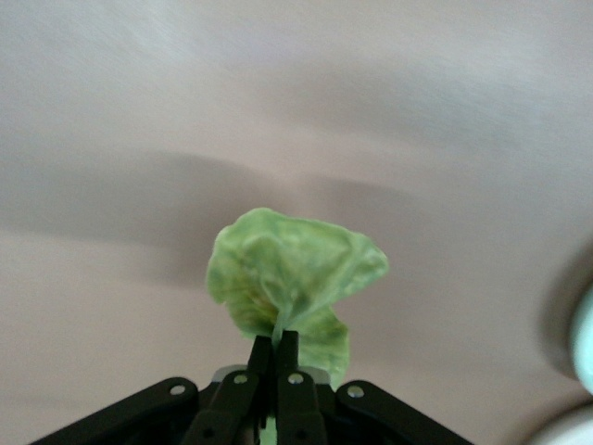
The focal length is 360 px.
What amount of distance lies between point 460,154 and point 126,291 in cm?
25.7

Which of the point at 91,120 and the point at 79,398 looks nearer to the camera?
the point at 91,120

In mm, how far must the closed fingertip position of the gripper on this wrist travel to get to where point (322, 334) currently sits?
36

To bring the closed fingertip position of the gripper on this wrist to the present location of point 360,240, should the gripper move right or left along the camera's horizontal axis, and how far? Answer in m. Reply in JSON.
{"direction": "right", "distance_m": 0.040}

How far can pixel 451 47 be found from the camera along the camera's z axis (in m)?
0.21

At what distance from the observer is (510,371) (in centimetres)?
32.8

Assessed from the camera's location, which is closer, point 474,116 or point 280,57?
point 280,57

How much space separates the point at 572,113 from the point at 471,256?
0.375ft

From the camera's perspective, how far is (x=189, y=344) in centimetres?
29.1

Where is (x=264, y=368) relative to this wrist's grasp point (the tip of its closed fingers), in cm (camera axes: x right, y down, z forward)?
(-0.2, -1.1, -3.5)

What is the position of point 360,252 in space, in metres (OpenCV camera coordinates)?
(0.030, 0.013, 0.174)

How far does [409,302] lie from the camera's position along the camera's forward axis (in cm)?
28.7

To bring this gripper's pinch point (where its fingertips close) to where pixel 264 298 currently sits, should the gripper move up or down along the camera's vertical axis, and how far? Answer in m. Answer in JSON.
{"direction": "up", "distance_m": 0.026}

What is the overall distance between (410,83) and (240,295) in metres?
0.16

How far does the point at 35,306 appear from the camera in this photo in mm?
266

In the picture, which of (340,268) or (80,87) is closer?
(340,268)

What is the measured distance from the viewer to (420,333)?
302 millimetres

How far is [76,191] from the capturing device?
9.13 inches

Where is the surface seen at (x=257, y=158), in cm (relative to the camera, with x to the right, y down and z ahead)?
(-2.7, -4.4, 23.1)

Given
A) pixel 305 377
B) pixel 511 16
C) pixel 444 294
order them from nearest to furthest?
1. pixel 305 377
2. pixel 511 16
3. pixel 444 294

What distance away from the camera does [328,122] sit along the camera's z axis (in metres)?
0.23

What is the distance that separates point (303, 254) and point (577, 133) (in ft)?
0.68

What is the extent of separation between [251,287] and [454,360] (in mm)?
231

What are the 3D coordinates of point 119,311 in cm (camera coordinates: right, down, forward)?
(-13.7, 6.5, 27.3)

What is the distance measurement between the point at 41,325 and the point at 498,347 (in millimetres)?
378

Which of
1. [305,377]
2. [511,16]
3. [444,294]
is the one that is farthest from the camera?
[444,294]

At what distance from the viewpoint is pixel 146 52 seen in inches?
7.95
